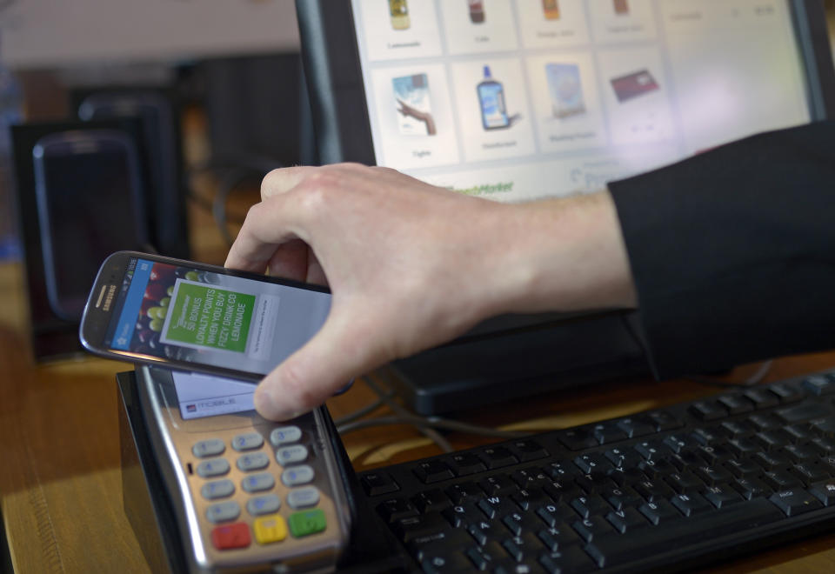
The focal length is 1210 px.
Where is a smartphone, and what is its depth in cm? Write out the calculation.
Position in the image: (199, 317)
Edge pixels: (84, 309), (322, 324)
Apparent size = √((322 - 84)² + (324 - 309)²) = 238 px
Physical size ≈ 11.9 cm
Distance from the camera = focal length · physical size / apparent size = 1210 · 11.9 / 238 = 60.5 cm
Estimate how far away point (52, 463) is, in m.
0.692
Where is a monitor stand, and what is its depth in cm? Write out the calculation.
Position in the image: (521, 364)
Edge pixels: (393, 385), (638, 341)
Apparent size = √((638 - 393)² + (385 - 341)²) = 249 px
Physical size ≈ 15.1 cm
Distance from the camera = focal length · physical size / apparent size = 1210 · 15.1 / 249 = 73.4 cm
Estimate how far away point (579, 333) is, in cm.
76.3
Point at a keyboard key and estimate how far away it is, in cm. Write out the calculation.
Position in the image: (683, 531)
Edge pixels: (591, 556), (777, 509)
Apparent size = √((777 - 591)² + (556 - 509)²) = 192 px
Physical size ≈ 8.9 cm
Distance from the camera = focal length · physical size / apparent size = 1210 · 8.9 / 192 = 56.1 cm
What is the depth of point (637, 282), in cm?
56.0
